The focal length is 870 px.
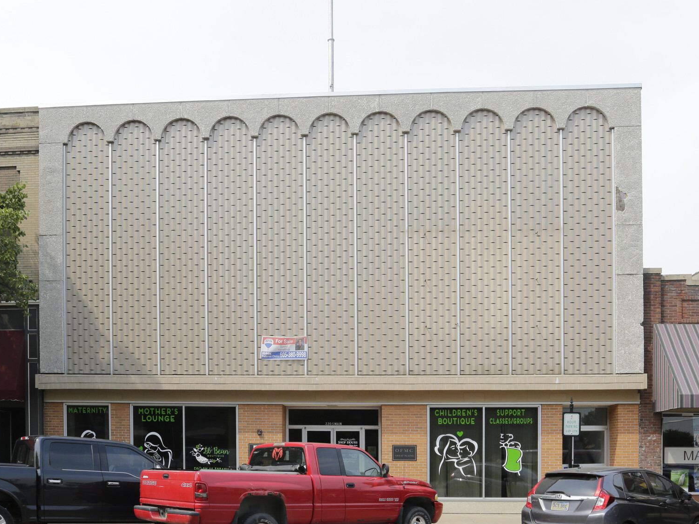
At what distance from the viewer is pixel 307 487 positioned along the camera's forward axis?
1332cm

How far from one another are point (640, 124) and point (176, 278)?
12077mm

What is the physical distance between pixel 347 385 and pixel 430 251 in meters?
3.85

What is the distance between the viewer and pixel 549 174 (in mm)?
21390

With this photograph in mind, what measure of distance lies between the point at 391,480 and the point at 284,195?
30.5 ft

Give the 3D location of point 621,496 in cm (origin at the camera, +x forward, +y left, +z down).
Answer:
(1366, -429, 370)

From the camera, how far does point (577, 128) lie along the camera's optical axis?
21.5 meters

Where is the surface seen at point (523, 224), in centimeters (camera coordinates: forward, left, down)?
(2125, -426, -91)

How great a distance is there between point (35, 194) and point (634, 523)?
16745mm

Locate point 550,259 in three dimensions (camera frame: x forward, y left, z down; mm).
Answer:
(21168, -4895, -60)

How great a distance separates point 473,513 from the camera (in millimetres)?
20519

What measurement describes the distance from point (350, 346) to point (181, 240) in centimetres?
506

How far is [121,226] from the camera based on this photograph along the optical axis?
72.3 feet

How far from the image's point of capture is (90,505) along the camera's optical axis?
14.1 metres

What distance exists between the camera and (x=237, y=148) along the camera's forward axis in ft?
72.5

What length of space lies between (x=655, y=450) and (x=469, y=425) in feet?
14.4

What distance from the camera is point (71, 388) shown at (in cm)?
2149

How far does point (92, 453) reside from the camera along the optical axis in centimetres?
1453
